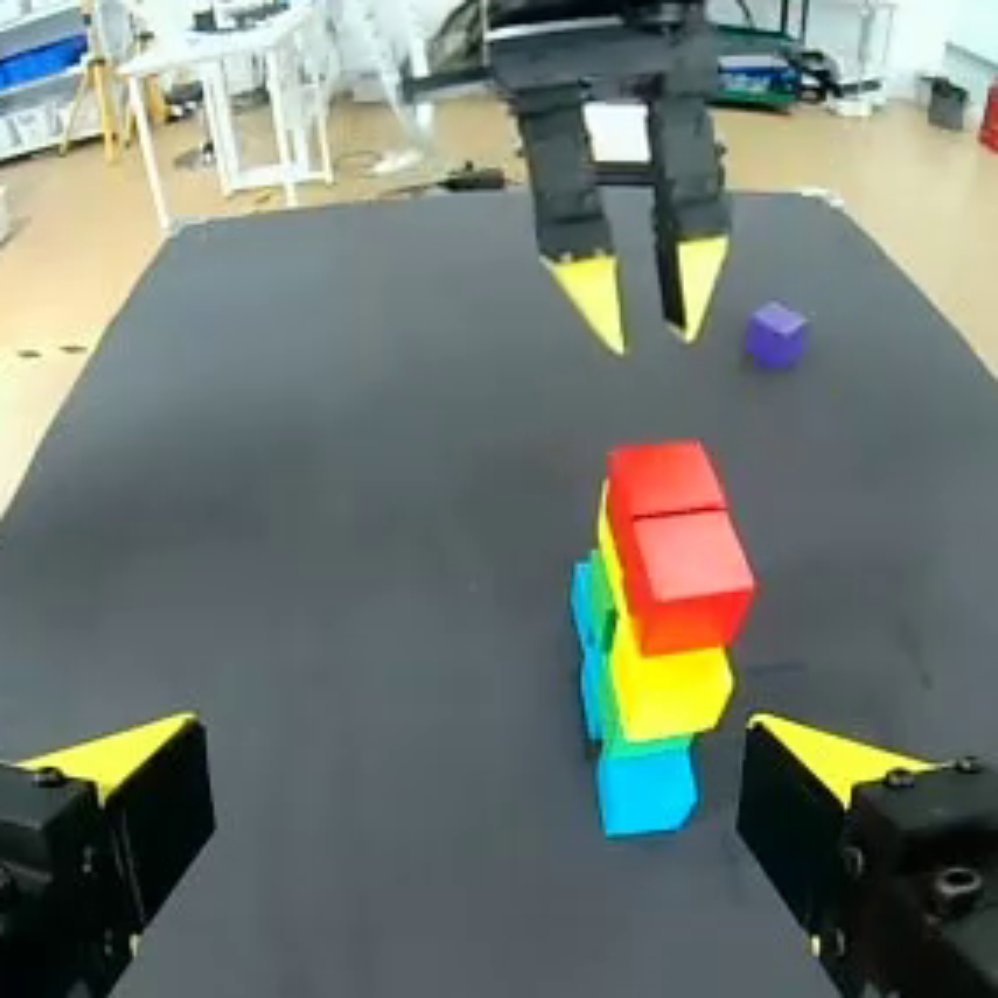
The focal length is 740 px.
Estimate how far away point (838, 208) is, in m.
0.678
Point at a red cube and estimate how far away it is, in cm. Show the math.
Pixel: (684, 565)
Opposite edges: (676, 515), (700, 650)
Apparent size = √((700 - 676)² + (650 - 515)²) = 137 px
Actual size ≈ 4.0 cm
Depth = focal length × actual size / apparent size = 740 × 4.0 / 137 = 21.6 cm
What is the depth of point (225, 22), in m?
2.014
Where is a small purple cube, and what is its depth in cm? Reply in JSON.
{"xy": [779, 334], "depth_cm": 45.9}
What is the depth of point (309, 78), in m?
3.036
